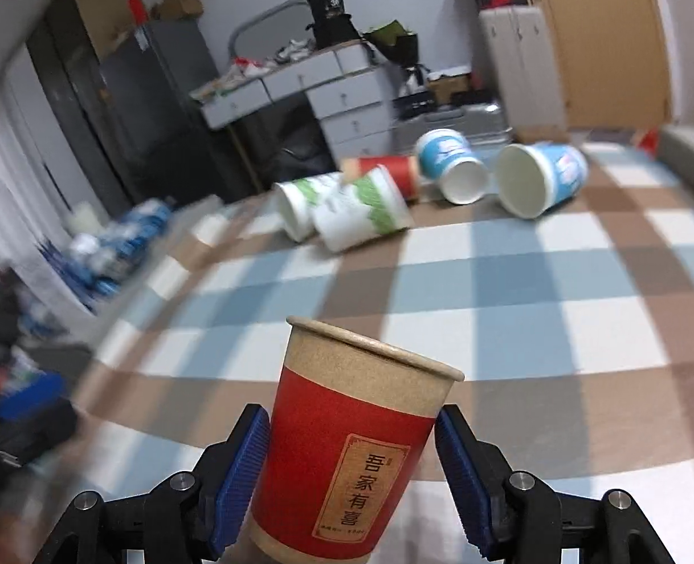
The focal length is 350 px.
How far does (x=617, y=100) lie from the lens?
1.35 m

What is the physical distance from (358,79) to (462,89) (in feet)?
1.50

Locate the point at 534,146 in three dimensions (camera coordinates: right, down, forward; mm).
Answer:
(166, -125, 267)

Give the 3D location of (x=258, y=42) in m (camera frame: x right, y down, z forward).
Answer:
(-0.518, -1.423, 1.675)

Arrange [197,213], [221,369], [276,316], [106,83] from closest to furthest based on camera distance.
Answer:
[221,369] < [276,316] < [197,213] < [106,83]

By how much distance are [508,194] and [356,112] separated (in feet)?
4.54

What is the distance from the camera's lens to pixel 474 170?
0.33 m

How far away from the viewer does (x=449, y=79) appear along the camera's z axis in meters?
1.29

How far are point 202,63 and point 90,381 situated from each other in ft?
6.94

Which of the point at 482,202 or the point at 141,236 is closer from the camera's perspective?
the point at 482,202

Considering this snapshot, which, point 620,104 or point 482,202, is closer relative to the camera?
point 482,202

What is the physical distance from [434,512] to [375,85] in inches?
63.39

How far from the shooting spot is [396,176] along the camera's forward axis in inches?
14.19

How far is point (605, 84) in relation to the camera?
4.349 feet

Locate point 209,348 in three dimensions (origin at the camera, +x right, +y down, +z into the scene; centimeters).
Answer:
(-12.3, 5.7, 29.4)

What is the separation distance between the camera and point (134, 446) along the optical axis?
0.22 m

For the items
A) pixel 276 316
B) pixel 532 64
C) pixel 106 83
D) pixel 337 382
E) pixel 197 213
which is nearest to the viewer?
pixel 337 382

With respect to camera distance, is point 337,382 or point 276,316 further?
point 276,316

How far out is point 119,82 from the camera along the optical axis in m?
1.51

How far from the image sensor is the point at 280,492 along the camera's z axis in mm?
94

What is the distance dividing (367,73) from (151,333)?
4.739ft

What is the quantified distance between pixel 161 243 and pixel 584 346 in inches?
20.40

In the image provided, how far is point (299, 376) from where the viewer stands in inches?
3.89
